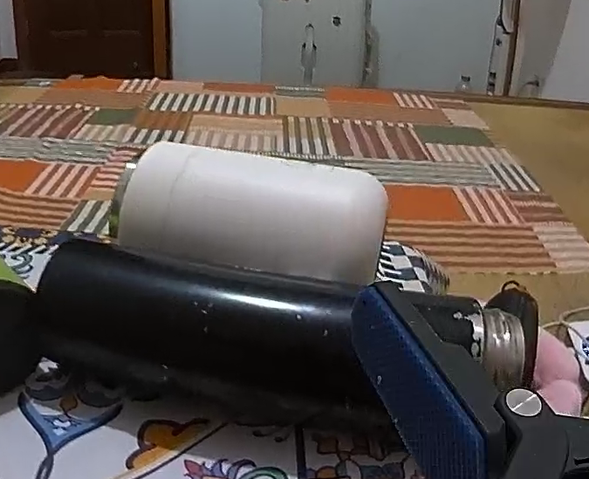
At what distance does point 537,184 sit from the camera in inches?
36.59

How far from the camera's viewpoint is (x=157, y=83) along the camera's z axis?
1.267 m

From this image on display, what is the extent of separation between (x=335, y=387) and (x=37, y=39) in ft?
9.428

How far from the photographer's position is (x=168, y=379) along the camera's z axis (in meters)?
0.212

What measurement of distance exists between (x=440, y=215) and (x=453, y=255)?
11.1cm

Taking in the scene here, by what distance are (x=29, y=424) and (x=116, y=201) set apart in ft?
0.404

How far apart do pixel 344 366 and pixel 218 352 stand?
4.8cm

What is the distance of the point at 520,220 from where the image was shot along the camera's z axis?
2.640 ft

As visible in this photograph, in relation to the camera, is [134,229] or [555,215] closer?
[134,229]

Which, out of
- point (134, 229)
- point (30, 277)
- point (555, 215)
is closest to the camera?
point (134, 229)

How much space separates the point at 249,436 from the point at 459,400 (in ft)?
0.508

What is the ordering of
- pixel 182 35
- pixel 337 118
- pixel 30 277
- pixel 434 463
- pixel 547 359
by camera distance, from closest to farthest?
pixel 434 463 → pixel 30 277 → pixel 547 359 → pixel 337 118 → pixel 182 35

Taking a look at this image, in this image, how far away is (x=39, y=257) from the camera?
1.045 ft

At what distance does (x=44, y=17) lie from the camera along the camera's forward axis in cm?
242.2

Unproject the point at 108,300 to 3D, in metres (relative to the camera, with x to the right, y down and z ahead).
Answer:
(-0.073, 0.026, 0.207)

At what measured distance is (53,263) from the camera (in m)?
0.213

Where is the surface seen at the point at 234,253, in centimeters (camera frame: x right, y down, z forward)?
(-2.8, 0.6, 24.9)

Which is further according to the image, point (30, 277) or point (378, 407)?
point (30, 277)

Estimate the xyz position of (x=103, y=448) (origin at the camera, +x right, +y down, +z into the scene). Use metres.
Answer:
(-0.072, 0.090, 0.204)

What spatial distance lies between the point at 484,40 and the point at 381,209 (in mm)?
2137

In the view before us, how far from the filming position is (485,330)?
20.2cm

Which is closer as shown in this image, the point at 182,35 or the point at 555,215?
the point at 555,215

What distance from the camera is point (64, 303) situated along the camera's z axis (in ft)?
0.679
